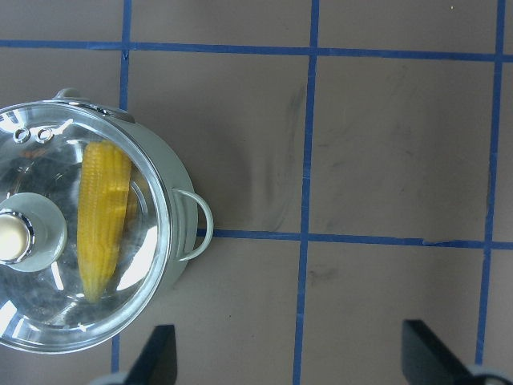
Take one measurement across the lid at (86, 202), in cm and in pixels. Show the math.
Physical span ≈ 24.4 cm
Edges: (86, 103), (86, 346)
Span in pixels = 346 - 103 = 243 px
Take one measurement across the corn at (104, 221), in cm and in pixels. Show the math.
Physical span ≈ 4.7 cm
Edges: (78, 219), (123, 224)
Span in pixels = √((123 - 78)² + (224 - 219)²) = 45 px
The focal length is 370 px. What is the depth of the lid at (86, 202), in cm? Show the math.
Depth = focal length · physical span / span in pixels = 370 · 24.4 / 243 = 37.2 cm
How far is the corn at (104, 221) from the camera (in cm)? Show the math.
Depth = focal length · physical span / span in pixels = 370 · 4.7 / 45 = 38.6 cm
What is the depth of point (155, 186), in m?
0.353
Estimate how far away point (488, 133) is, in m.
0.469
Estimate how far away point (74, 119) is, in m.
0.362
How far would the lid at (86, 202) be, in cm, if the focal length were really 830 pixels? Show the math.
Depth = focal length · physical span / span in pixels = 830 · 24.4 / 243 = 83.3 cm
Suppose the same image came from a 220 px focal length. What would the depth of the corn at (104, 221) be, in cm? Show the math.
Depth = focal length · physical span / span in pixels = 220 · 4.7 / 45 = 23.0 cm
